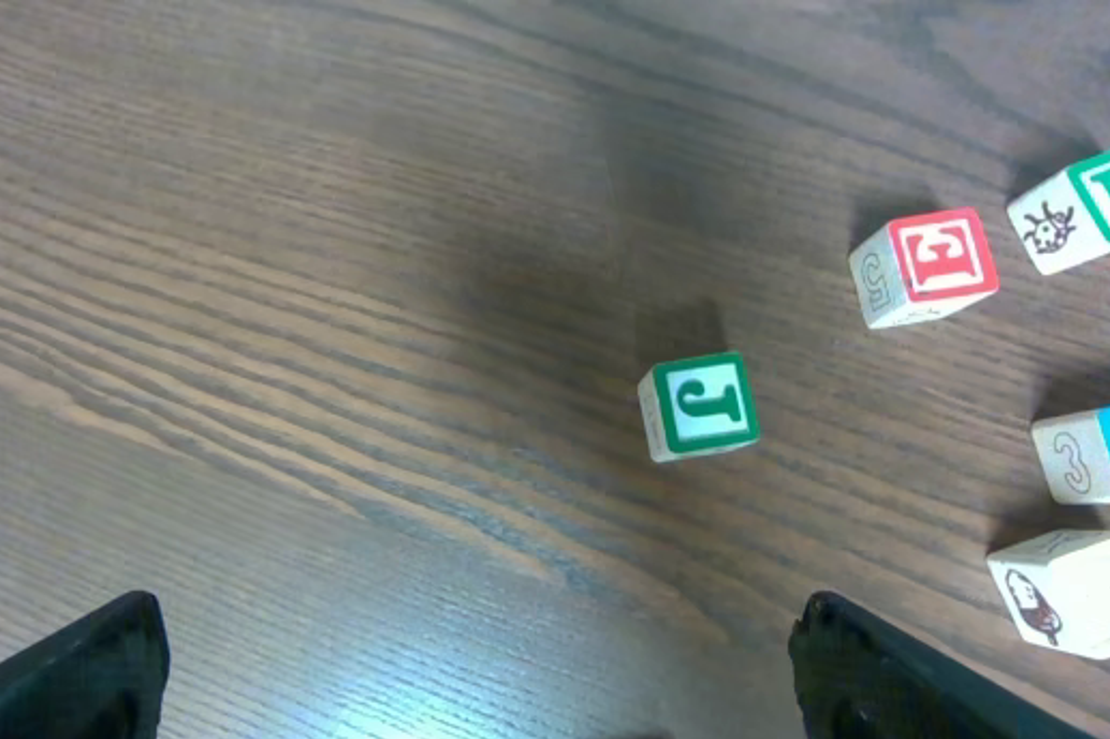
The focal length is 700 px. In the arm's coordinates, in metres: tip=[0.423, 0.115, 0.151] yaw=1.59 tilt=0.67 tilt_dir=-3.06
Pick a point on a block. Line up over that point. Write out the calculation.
Block: pixel (694, 389)
Spot straight below the gripper: (493, 577)
Offset right in the image: about 0.066 m
Offset up in the image: about 0.061 m
Image right, in the arm's axes = (cos(yaw), sin(yaw)) = (cos(1.59), sin(1.59)) = (-0.019, 1.000)
Image up, in the arm's axes = (-sin(yaw), cos(yaw)) = (-1.000, -0.019)
Move = offset right * image right + offset up * image up = 0.066 * (-0.019, 1.000) + 0.061 * (-1.000, -0.019) = (-0.062, 0.065) m
Target = tip + move = (0.423, 0.115) + (-0.062, 0.065) = (0.361, 0.180) m
Length of the move = sqrt((-0.062)^2 + 0.065^2) = 0.090 m
Lined up to begin with (within 0.02 m)? 0.090 >= 0.02, so no
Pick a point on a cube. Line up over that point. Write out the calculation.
Cube: pixel (1081, 218)
Spot straight below the gripper: (493, 577)
Offset right in the image: about 0.199 m
Offset up in the image: about 0.119 m
Image right, in the arm's axes = (cos(yaw), sin(yaw)) = (cos(1.59), sin(1.59)) = (-0.019, 1.000)
Image up, in the arm's axes = (-sin(yaw), cos(yaw)) = (-1.000, -0.019)
Move = offset right * image right + offset up * image up = 0.199 * (-0.019, 1.000) + 0.119 * (-1.000, -0.019) = (-0.123, 0.197) m
Target = tip + move = (0.423, 0.115) + (-0.123, 0.197) = (0.300, 0.312) m
Length of the move = sqrt((-0.123)^2 + 0.197^2) = 0.232 m
Lined up to begin with (within 0.02 m)? 0.232 >= 0.02, so no
